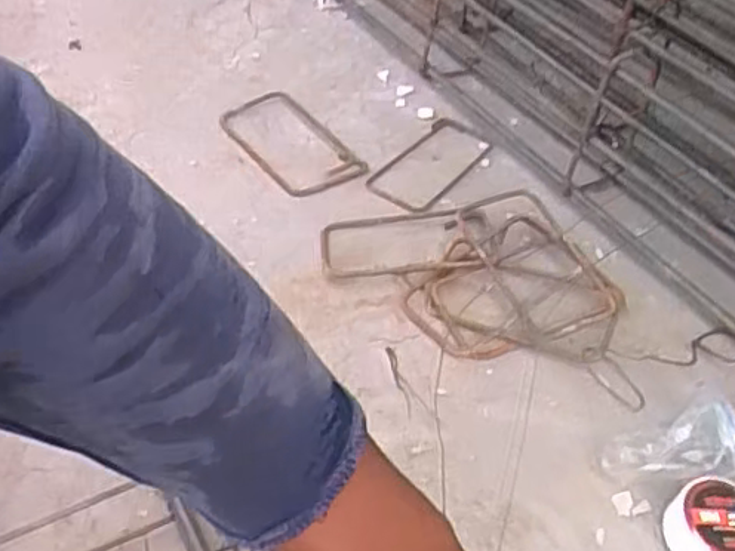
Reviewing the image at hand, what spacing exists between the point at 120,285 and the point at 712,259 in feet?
2.145

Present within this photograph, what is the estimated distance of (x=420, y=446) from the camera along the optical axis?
0.629 meters

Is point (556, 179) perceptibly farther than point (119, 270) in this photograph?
Yes

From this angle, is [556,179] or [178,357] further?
[556,179]

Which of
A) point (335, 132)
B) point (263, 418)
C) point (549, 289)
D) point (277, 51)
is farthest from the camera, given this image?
point (277, 51)

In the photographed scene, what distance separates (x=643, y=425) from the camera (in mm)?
642

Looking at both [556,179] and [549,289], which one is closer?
[549,289]

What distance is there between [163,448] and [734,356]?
539 mm

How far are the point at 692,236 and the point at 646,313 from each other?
0.127m

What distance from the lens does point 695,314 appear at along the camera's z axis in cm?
72.8

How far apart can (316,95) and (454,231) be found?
26.4cm

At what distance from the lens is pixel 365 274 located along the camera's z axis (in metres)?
0.738

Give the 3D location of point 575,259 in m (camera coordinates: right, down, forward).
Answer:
(0.183, -0.014, 0.750)

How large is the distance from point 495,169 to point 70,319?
647 millimetres

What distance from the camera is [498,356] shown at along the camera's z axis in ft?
2.275

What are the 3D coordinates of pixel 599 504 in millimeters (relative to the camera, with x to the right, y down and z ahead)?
(162, 160, 599)

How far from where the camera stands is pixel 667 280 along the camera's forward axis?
0.753m

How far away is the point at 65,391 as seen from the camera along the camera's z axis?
304 mm

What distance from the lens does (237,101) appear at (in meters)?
0.910

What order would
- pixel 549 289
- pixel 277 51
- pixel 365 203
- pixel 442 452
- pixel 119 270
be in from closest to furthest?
pixel 119 270, pixel 442 452, pixel 549 289, pixel 365 203, pixel 277 51

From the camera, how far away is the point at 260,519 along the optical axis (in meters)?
0.325

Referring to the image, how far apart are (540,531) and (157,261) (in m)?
0.400

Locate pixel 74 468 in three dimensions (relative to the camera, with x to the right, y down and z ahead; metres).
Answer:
(-0.203, 0.134, 0.599)
